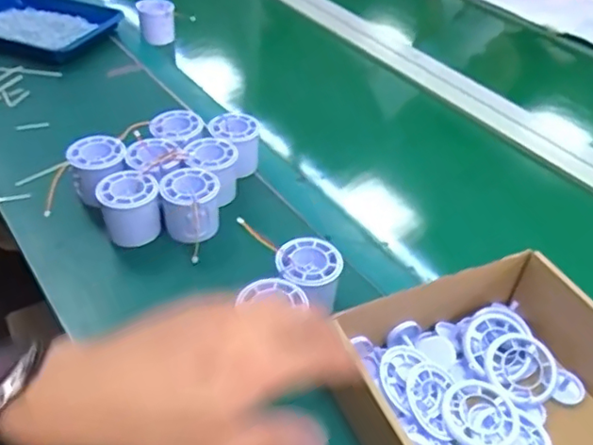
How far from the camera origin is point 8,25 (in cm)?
86.4

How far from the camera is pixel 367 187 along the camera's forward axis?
234.6cm

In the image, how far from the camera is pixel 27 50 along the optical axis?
80.9cm

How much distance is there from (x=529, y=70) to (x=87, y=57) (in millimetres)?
1068

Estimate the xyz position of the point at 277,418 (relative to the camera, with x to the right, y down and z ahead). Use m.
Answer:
(-0.009, 0.096, 0.289)

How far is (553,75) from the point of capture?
56.96 inches

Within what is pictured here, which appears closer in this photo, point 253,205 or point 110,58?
point 253,205

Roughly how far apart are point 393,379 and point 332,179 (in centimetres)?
187.9

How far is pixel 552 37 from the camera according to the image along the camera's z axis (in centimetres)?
103.5

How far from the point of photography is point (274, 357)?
29.0cm

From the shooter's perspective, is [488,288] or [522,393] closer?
[522,393]

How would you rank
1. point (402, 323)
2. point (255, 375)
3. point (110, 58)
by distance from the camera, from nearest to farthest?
point (255, 375) < point (402, 323) < point (110, 58)

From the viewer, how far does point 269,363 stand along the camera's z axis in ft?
0.94

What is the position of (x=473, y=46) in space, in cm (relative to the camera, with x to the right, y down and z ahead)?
(40.5, -40.2, 133.4)

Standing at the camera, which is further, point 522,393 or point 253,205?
point 253,205

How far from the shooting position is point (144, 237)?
0.57 metres

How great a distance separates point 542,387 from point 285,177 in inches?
13.85

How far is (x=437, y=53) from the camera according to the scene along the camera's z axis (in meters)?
1.33

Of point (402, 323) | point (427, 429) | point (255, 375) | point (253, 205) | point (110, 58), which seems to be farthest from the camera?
point (110, 58)

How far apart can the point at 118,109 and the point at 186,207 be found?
0.29 metres

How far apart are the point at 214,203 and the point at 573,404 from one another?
347mm

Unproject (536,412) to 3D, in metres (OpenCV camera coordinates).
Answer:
(0.184, 0.145, 0.445)

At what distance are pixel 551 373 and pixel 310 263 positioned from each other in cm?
21.2
